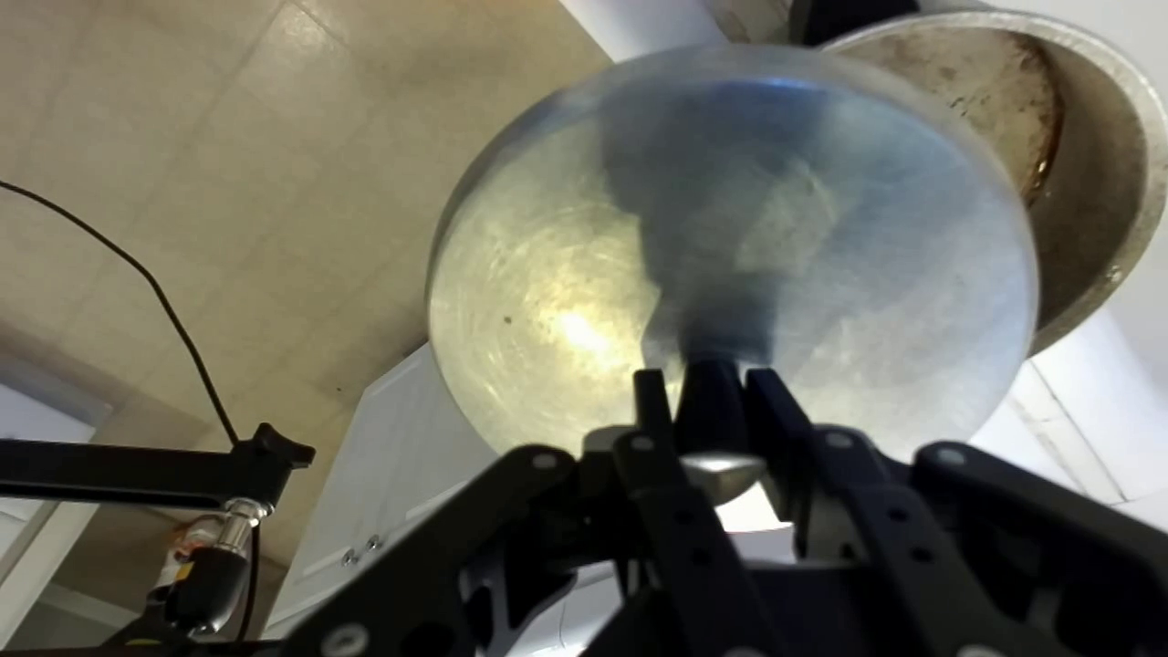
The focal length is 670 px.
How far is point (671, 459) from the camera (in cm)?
12.2
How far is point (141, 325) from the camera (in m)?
1.683
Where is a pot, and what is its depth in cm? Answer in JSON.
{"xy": [1094, 173], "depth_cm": 23.2}
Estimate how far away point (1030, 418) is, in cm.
38.1
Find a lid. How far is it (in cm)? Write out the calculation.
Pixel: (730, 236)
Edge pixels: (434, 244), (1035, 257)
Span in pixels = √((1035 − 434)² + (257 − 244)²) = 601 px
Physical span ≈ 13.4 cm
Depth = focal length × physical span ÷ span in pixels = 670 × 13.4 ÷ 601 = 14.9 cm
